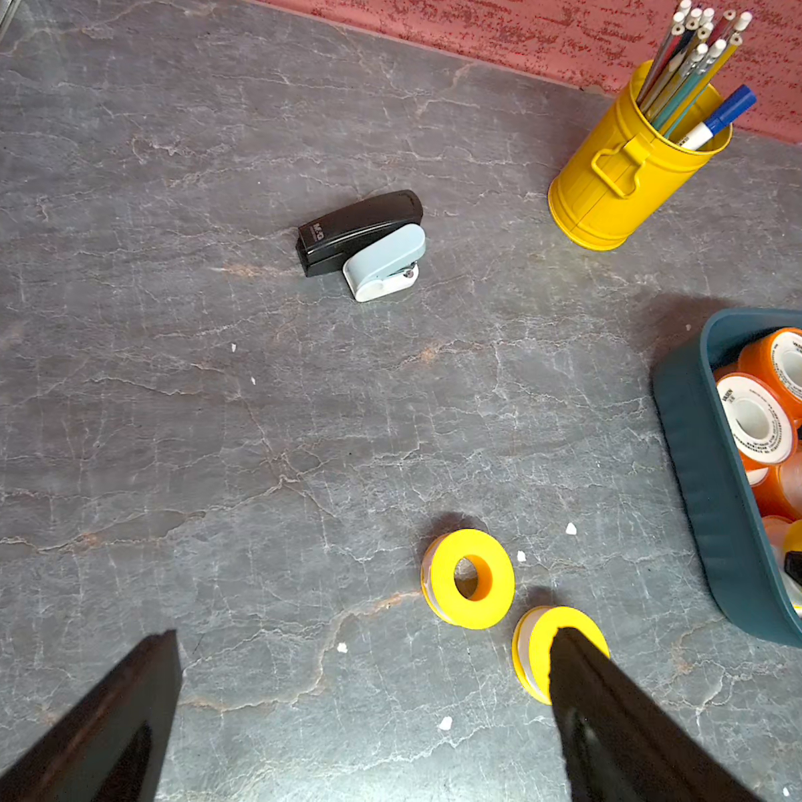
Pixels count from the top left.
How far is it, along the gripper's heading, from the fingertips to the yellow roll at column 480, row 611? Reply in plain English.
5 inches in the pointing direction.
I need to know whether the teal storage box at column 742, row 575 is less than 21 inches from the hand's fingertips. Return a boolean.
True
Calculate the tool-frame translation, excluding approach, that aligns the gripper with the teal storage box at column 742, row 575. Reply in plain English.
It's 11 inches to the right and 6 inches down in the gripper's frame.
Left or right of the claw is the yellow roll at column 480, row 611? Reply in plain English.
Going by the photo, right.
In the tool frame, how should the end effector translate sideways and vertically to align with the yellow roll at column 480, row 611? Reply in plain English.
In the gripper's frame, pointing the fingers straight at the yellow roll at column 480, row 611 calls for a shift of 3 inches to the right and 6 inches down.
